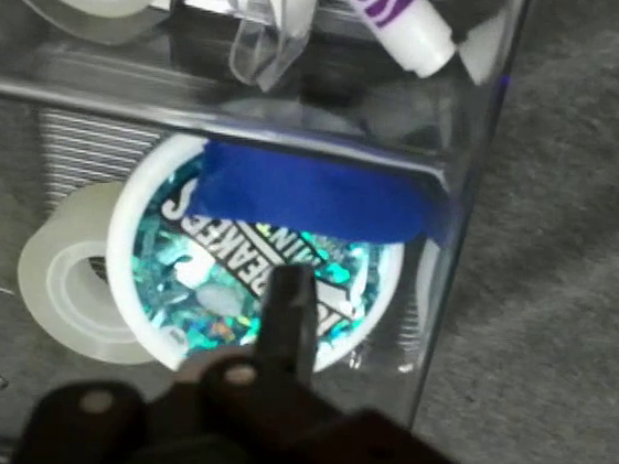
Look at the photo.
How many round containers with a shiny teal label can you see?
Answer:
Just one
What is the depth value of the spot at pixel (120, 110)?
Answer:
Roughly 197 millimeters
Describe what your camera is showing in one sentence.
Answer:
A dark gripper reaches over a clear plastic organizer on a grey surface, holding a round Ice Breakers mint container partly covered by a blue object, a roll of tape, and a white item with purple markings.
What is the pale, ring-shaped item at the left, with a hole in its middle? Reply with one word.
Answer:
Tape
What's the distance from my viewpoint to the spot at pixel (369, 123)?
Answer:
Roughly 205 millimeters
